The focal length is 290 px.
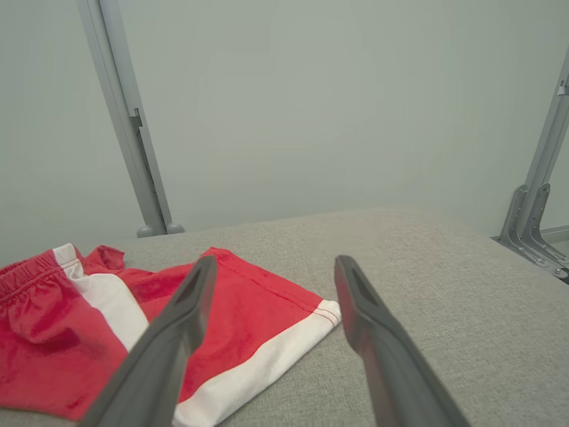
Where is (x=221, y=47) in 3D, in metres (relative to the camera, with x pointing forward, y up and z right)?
(0.581, 0.319, -0.122)

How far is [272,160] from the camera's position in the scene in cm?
68.0

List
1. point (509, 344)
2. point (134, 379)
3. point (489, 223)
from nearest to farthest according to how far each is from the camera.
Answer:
point (134, 379) < point (509, 344) < point (489, 223)

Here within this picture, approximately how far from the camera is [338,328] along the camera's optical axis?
21.7cm

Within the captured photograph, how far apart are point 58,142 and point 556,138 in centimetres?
115.1

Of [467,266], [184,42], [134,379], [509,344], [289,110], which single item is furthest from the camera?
[289,110]

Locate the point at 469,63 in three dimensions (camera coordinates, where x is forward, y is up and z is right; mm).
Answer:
(674, 326, 402)

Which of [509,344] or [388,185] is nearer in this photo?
[509,344]

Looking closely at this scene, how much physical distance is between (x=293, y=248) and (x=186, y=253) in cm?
12.4

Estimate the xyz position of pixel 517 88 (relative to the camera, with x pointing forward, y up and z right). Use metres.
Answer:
(0.712, 0.290, 0.540)

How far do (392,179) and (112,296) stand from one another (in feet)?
2.270

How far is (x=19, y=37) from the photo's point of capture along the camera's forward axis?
0.507 metres

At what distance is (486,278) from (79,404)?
0.335 m

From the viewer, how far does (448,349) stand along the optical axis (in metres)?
0.200

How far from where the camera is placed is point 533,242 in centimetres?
88.9

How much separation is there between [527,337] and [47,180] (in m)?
0.808

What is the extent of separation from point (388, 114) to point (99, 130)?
0.621 m

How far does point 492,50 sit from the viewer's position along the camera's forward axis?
669mm

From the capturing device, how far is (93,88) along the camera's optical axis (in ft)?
1.848

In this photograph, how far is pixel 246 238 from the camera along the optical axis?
363 millimetres

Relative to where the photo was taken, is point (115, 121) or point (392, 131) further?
point (392, 131)

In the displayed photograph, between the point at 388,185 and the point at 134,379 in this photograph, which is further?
the point at 388,185

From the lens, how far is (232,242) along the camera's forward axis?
355 mm
